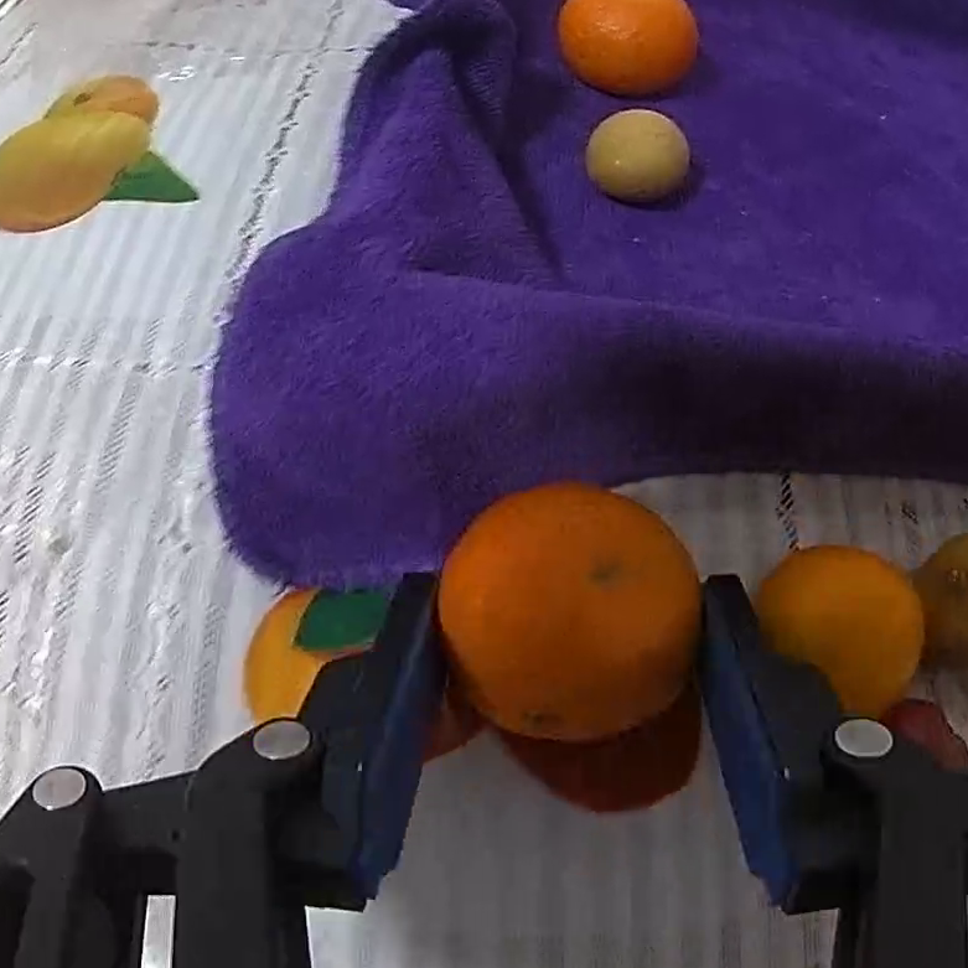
### Can you estimate how wide the orange at 564,595 actually is?
Close to 37 millimetres.

### Depth comparison between the orange at 564,595 and the purple towel: which is farther?
It would be the purple towel.

